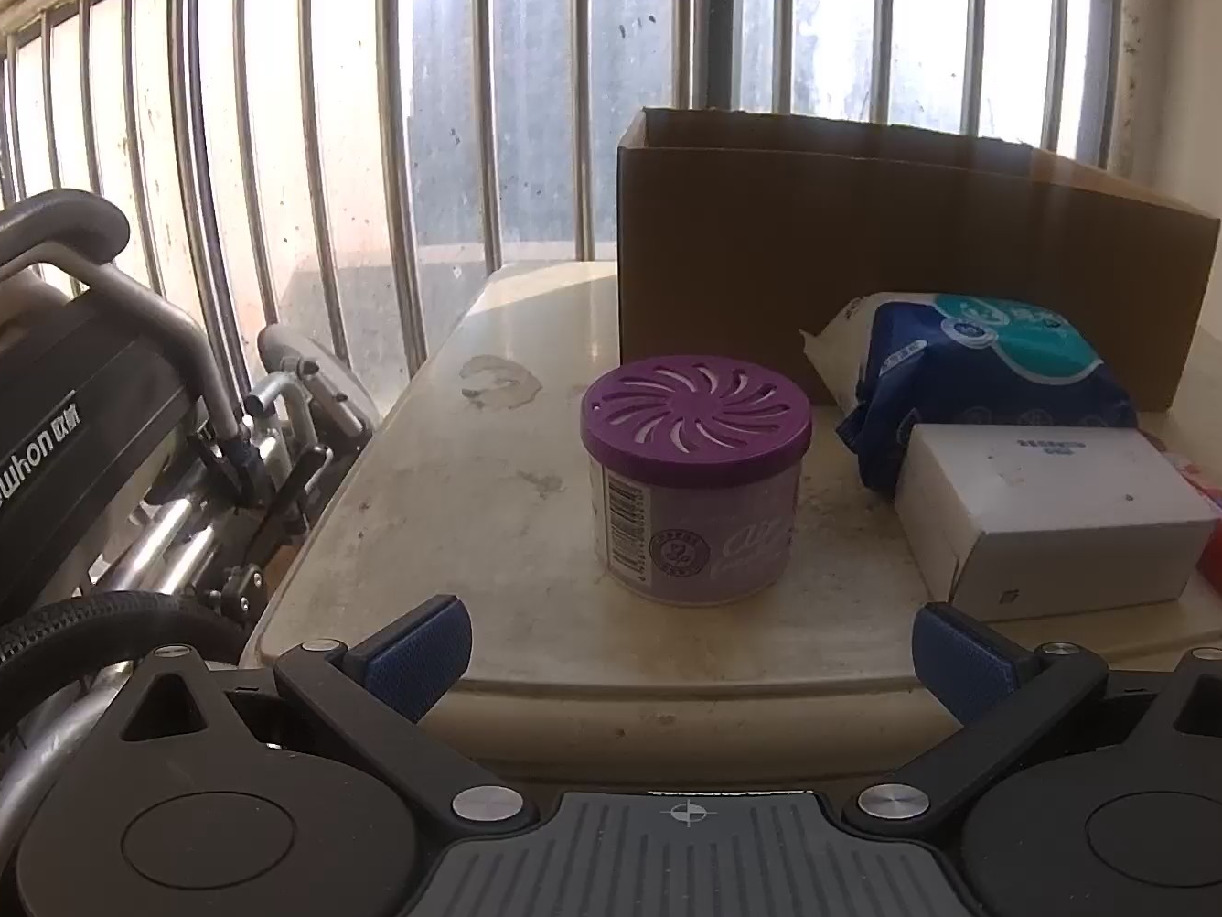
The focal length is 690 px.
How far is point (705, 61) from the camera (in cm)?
78.9
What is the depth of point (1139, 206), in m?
0.27
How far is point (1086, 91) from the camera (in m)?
0.77
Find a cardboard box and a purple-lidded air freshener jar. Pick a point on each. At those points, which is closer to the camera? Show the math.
Cardboard box: pixel (753, 223), depth: about 27.9 cm
Purple-lidded air freshener jar: pixel (697, 447), depth: about 19.2 cm
Compare the depths: 19.2 < 27.9
Closer to the camera: purple-lidded air freshener jar
